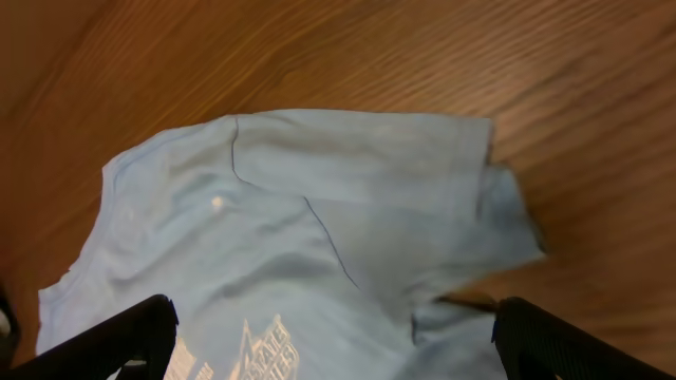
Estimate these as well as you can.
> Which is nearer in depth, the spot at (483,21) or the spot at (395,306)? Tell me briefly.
The spot at (483,21) is nearer the lens.
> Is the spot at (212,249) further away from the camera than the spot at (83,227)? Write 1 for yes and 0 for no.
0
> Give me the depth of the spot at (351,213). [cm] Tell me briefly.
It's 22.7 centimeters away.
